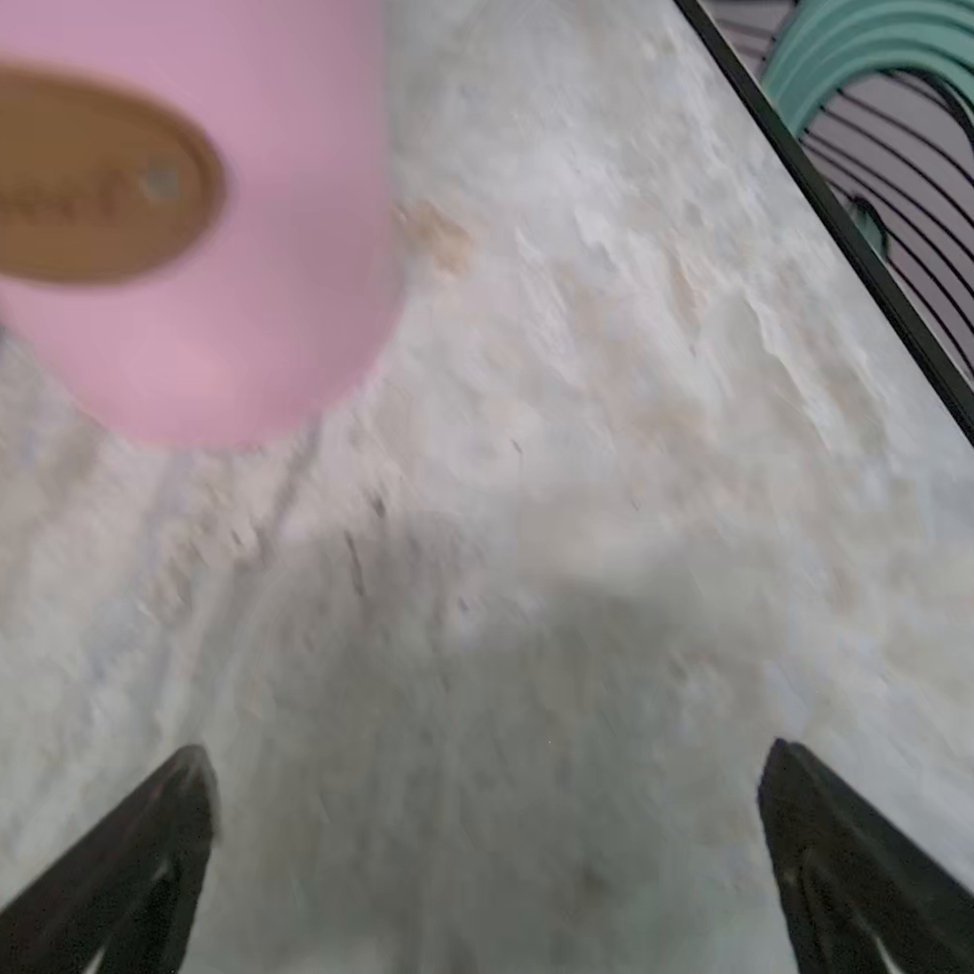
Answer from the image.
Query: For the next grasp on the pink cup, shift left or shift right?
Result: left
Query: Is it an upward or downward move in the gripper's image to point at the pink cup?
Result: up
Query: how far ahead along the gripper direction is the pink cup
Report lengths in centimetres.
Result: 3.3 cm
